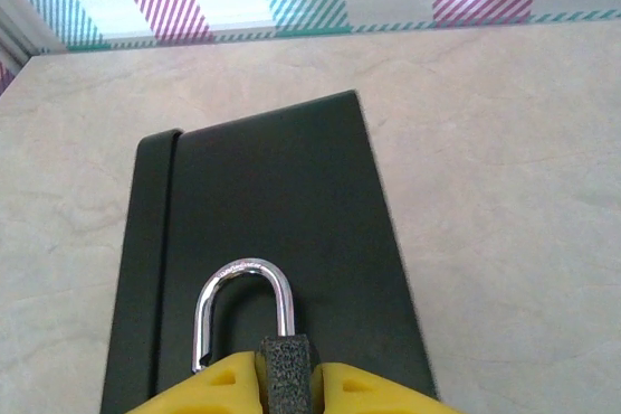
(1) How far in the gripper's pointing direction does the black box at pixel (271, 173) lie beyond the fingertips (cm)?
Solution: around 7.0 cm
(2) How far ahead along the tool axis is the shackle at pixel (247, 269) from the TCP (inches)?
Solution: around 1.2 in
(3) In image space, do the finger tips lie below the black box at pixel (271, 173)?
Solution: yes
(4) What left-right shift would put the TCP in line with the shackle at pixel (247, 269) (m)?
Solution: left 0.013 m
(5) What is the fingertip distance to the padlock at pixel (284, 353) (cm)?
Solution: around 1.9 cm
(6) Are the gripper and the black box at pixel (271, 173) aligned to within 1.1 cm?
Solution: no
